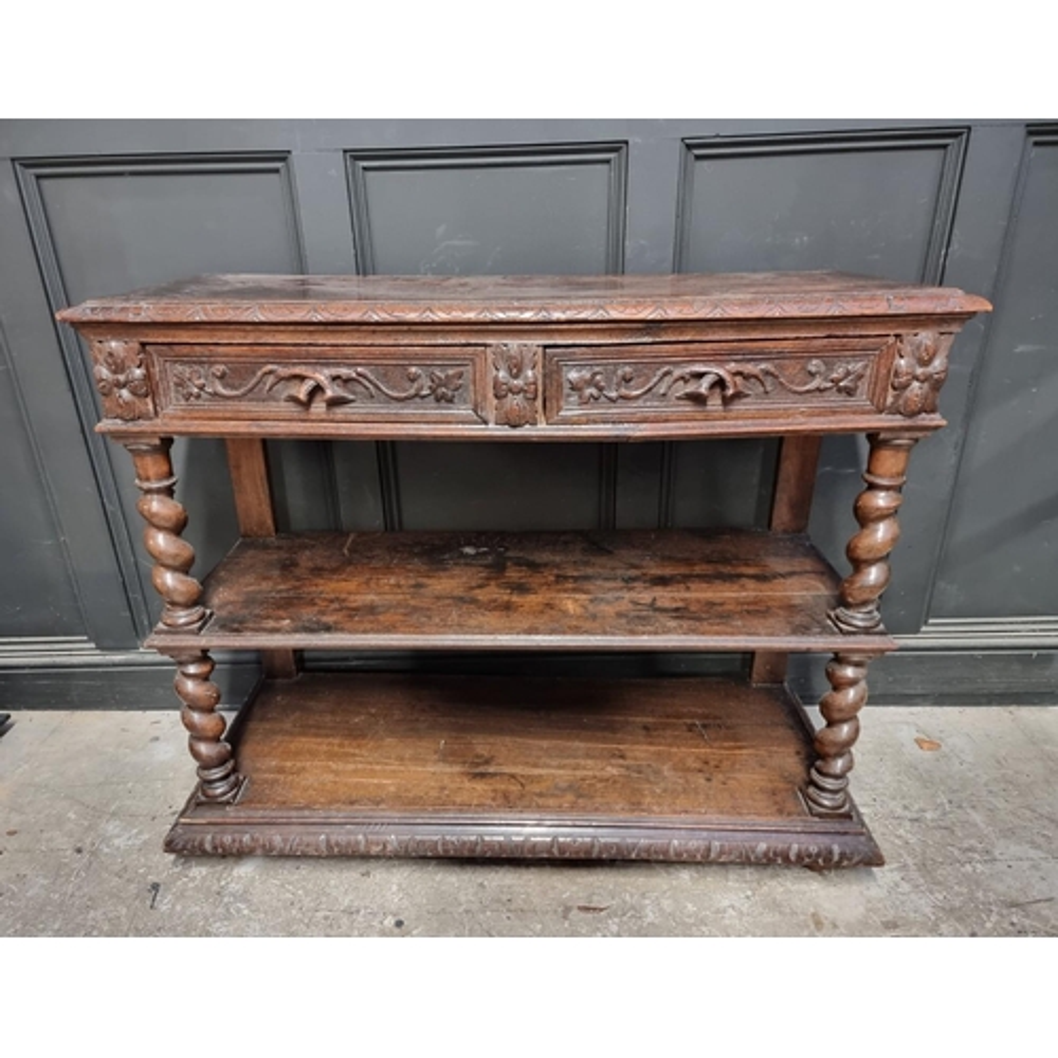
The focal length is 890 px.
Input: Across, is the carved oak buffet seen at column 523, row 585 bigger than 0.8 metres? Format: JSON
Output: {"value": true}
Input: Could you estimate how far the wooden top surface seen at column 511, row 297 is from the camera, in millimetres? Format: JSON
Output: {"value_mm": 1251}
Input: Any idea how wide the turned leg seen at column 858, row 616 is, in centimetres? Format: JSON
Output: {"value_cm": 7.2}
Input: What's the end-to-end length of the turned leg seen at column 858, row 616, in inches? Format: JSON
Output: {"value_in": 23.1}
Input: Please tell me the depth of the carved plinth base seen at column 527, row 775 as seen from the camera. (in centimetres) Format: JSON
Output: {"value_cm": 154.9}
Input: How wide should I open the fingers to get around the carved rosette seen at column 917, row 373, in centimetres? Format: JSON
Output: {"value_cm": 7.4}
